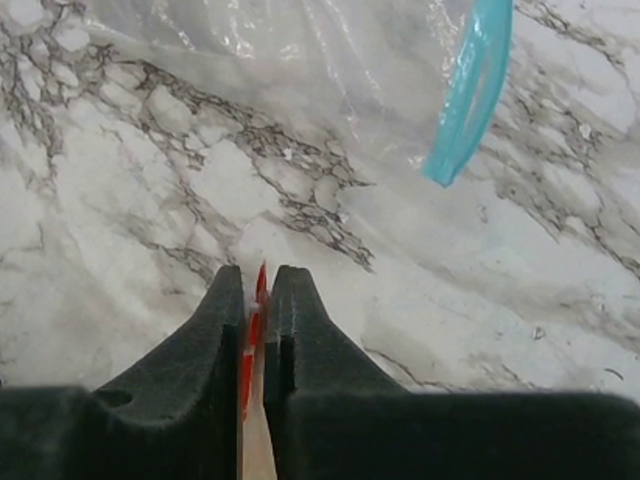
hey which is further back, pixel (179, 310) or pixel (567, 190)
pixel (567, 190)
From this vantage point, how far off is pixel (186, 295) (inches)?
13.8 inches
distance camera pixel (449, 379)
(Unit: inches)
13.7 inches
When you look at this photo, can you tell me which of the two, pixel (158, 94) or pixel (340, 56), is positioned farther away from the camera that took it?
pixel (158, 94)
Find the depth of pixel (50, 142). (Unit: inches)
14.8 inches
